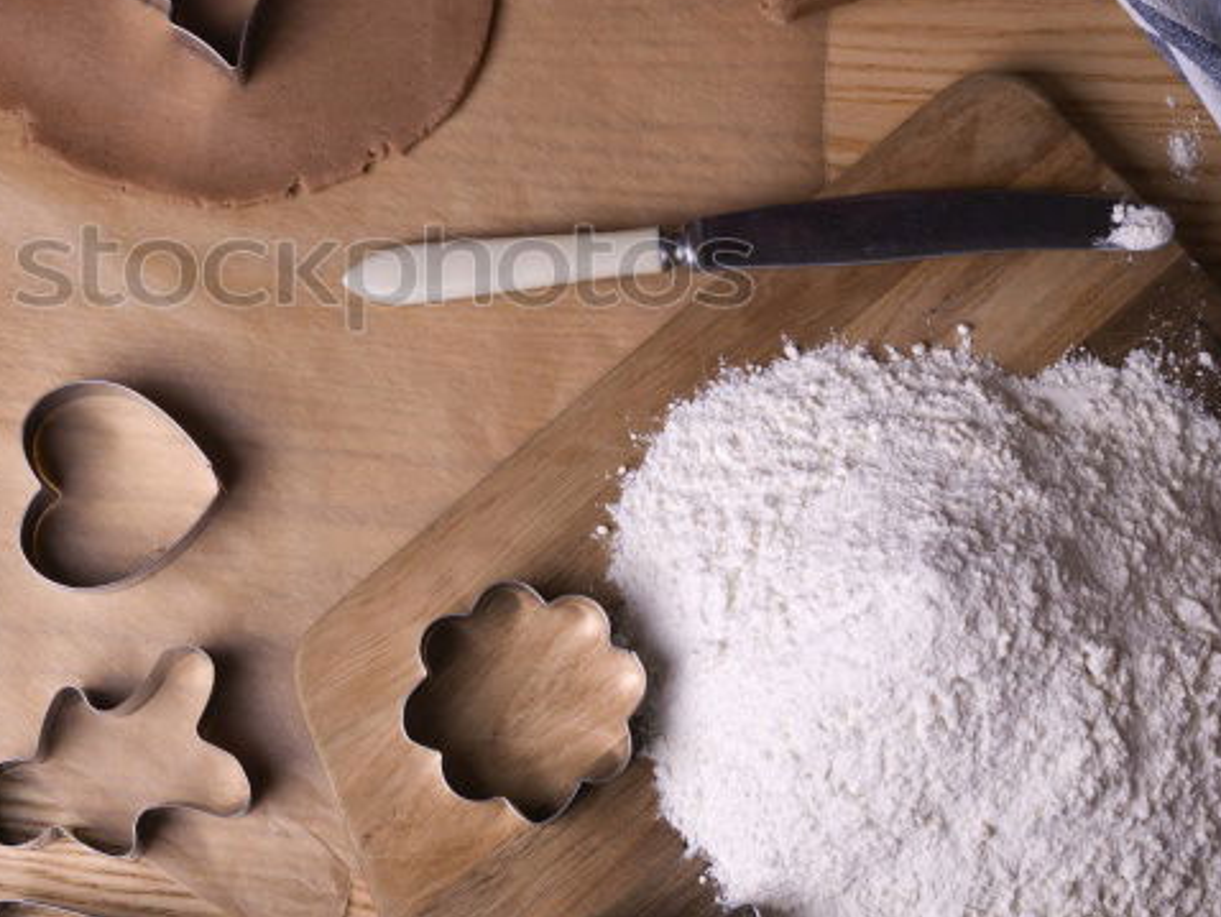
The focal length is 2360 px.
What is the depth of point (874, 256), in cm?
71.1
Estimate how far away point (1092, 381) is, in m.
0.716
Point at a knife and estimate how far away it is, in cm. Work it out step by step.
Position in the image: (767, 243)
Opposite edges: (346, 274), (1158, 213)
Apparent span = sqrt((1158 - 346)**2 + (274 - 213)**2) = 814 px
Physical span ~ 24.6 cm
Depth = focal length * physical span / apparent span = 2360 * 24.6 / 814 = 71.3 cm
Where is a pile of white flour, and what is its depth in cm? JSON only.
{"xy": [974, 698], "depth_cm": 66.3}
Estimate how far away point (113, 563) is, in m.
0.728
